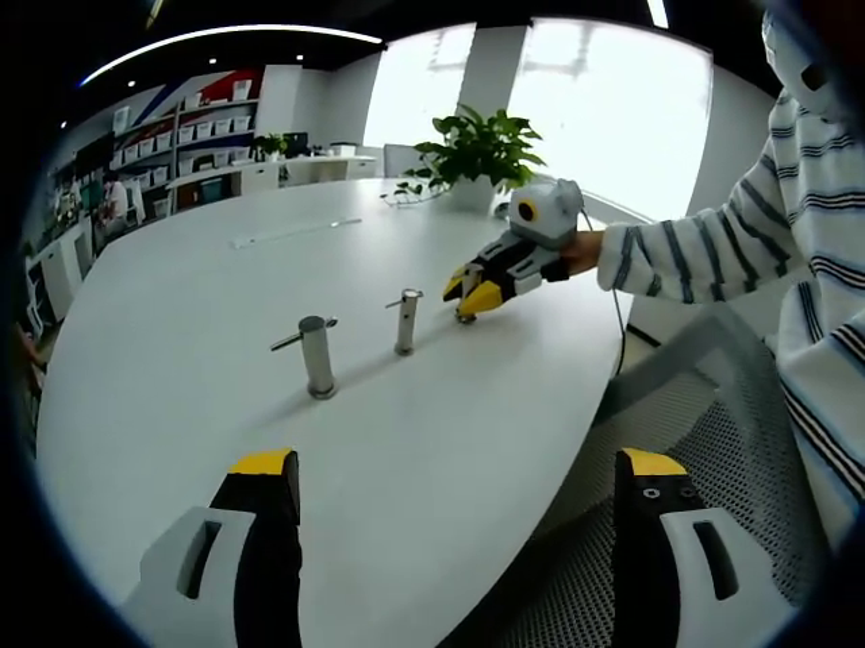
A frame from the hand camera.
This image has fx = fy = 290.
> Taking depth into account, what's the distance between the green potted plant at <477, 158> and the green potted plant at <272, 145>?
113.0 inches
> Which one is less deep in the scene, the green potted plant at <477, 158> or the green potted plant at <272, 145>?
the green potted plant at <477, 158>
